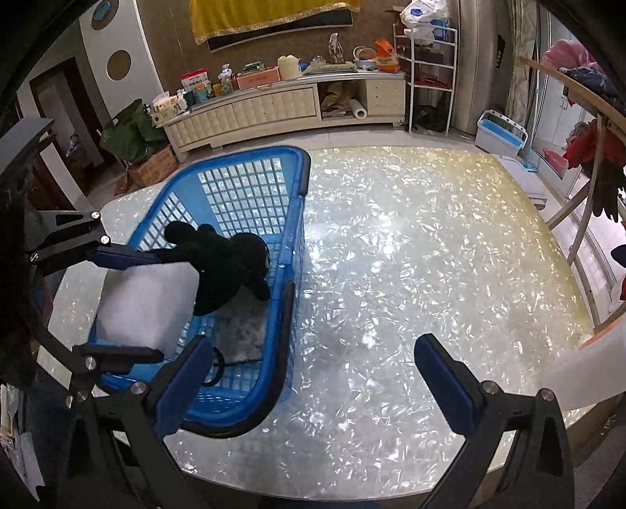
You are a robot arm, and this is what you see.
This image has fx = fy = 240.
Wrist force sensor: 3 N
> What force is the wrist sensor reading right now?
3 N
> Tell me whether the black plush toy at [222, 266] is closer to the camera than pixel [341, 199]. True or false?
True.
> Depth estimate for the spot at [243, 329], please. Answer in cm. Leave out the unit.
28.5
> How far off is pixel [341, 199] from the spot at [243, 329] in cm? Leave out the unit.
27.4
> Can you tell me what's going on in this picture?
Two dark gripper arms reach over a table with a shimmering pale cover, where a blue plastic basket holds a black plush toy and something white, with a cluttered living room behind.
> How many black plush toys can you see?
Just one.
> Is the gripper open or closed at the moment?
It's open.
> What's the as-the-crow-flies distance from pixel [315, 281] to pixel [380, 361] in cm? Leave out the unit.
13.6
